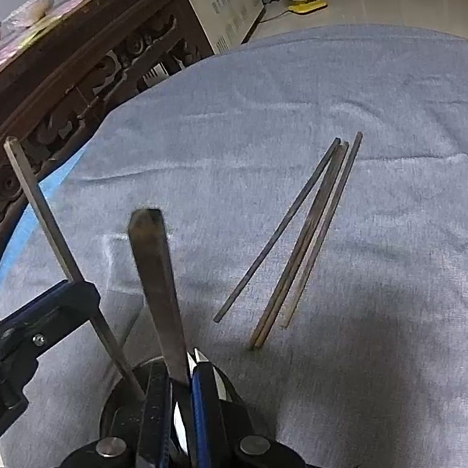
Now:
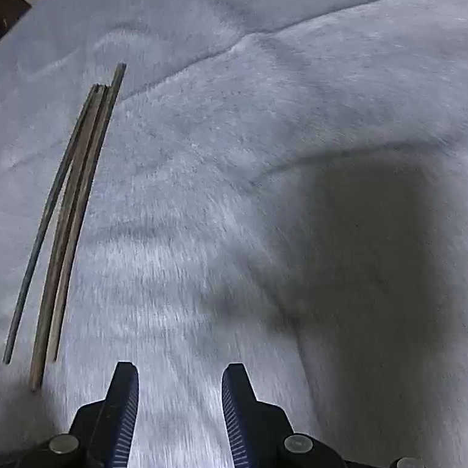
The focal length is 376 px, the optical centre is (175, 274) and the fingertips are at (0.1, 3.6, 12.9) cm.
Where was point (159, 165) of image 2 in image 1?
[397, 215]
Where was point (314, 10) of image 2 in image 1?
out of view
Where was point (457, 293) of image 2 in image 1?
out of view
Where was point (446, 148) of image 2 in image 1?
out of view
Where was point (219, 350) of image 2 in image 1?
[435, 342]
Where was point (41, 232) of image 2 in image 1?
[280, 228]
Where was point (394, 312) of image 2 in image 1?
out of view
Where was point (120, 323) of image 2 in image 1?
[359, 311]
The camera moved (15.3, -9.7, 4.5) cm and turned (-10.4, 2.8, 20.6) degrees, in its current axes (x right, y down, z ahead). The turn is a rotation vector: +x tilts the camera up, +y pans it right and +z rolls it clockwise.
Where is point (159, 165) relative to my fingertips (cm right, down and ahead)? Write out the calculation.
In image 1: (397, 215)
Lens distortion: too large to triangulate
Depth by eye ≈ 23.1 cm
Right of the camera ≈ -1.0 cm
Down from the camera ≈ -6.9 cm
From the fingertips = (right, down, depth) - fingertips = (-1.0, -6.9, 23.1) - (0.1, 3.6, 12.9) = (-1.1, -10.5, 10.2) cm
Is that point where the fingertips would close? no
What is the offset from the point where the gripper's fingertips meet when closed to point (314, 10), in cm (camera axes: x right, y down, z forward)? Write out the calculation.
In image 1: out of view, so can't triangulate
Depth by eye ≈ 19.5 cm
Right of the camera ≈ 9.5 cm
Down from the camera ≈ -18.0 cm
From the fingertips = (right, down, depth) - fingertips = (9.5, -18.0, 19.5) - (0.1, 3.6, 12.9) = (9.4, -21.6, 6.6) cm
Is that point where the fingertips would close? no
